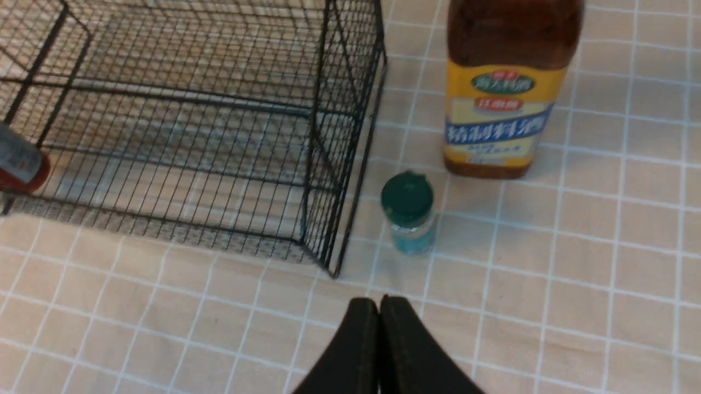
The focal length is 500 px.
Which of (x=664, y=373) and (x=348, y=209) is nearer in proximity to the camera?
(x=664, y=373)

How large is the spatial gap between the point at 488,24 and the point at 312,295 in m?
0.266

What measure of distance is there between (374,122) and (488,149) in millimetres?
134

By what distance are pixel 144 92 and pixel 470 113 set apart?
1.235 feet

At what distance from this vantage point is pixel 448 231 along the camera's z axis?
43.8 cm

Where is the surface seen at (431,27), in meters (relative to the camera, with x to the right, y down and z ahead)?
(0.074, -0.186, 0.519)

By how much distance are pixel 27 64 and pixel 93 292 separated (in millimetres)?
320

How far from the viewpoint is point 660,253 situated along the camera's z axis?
404mm

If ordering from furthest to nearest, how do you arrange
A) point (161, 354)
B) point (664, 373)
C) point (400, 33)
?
point (400, 33), point (161, 354), point (664, 373)

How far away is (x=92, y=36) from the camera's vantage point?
59.9cm

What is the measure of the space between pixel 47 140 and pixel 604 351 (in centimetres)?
58.7

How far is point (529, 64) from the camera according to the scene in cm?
29.1

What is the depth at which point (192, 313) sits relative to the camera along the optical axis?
1.472 feet

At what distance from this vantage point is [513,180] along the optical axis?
0.445m

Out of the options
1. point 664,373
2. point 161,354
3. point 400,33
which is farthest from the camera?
point 400,33

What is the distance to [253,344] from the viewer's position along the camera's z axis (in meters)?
0.429

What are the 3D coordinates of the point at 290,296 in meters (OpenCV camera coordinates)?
(-0.062, 0.080, 0.439)

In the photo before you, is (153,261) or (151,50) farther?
(151,50)

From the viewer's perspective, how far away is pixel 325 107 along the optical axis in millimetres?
489

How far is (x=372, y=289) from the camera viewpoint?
1.410ft

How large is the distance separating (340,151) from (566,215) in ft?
0.691

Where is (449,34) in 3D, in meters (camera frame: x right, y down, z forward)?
(0.053, -0.102, 0.295)

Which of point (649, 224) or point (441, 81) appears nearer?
point (649, 224)
